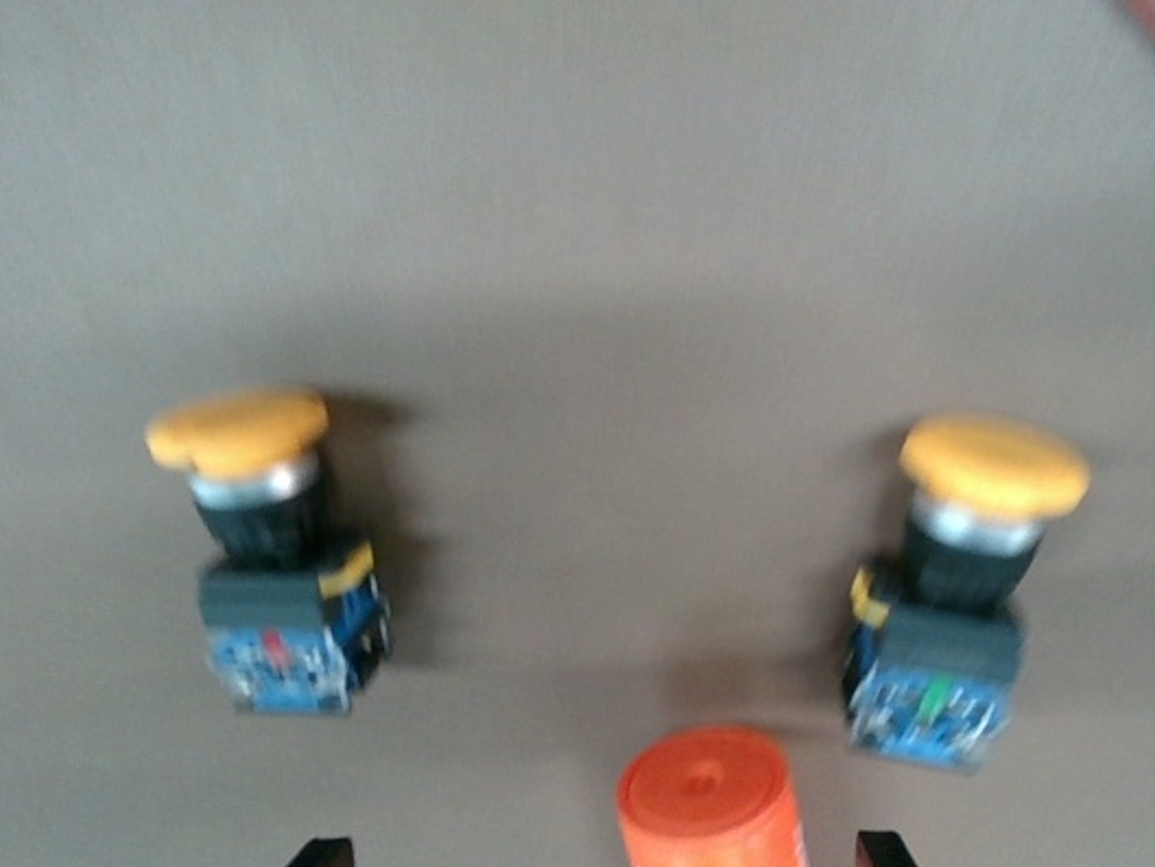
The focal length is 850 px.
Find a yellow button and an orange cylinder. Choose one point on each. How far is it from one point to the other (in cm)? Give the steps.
Yellow button: pixel (1009, 470), depth ≈ 17.4 cm
Orange cylinder: pixel (708, 806), depth ≈ 21.0 cm
Difference in the image plane ≈ 10.1 cm
Depth difference = 21.0 - 17.4 = 3.6 cm
Distance = √(difference in the image plane² + depth difference²) = √(10.1² + 3.6²) = 10.7 cm
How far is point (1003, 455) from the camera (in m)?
0.179
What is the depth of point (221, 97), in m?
0.187
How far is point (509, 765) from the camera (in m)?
0.251
